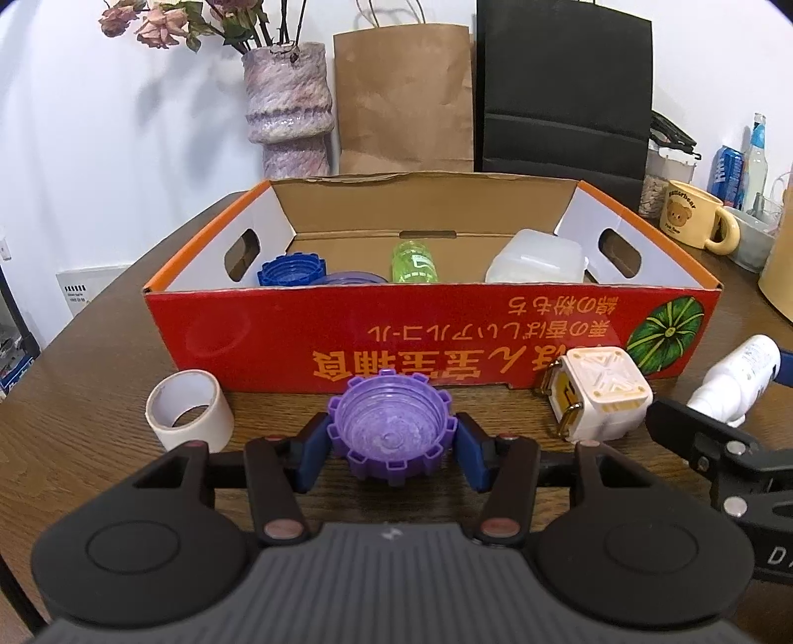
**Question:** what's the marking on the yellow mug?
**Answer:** a cartoon bear face with lettering above it

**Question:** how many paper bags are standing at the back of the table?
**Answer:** There are two, one brown and one black.

**Question:** In terms of depth, which comes first from the camera: the thing at [414, 262] or the red cardboard box at [278, 341]?
**Answer:** the red cardboard box

**Question:** quick check: the purple toothed lid at [391, 427] or the blue lid at [290, 273] closer to cam?
**Answer:** the purple toothed lid

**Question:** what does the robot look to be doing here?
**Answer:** putting small items into the box

**Question:** What does the purple toothed lid at [391, 427] measure across?
**Answer:** 0.050 meters

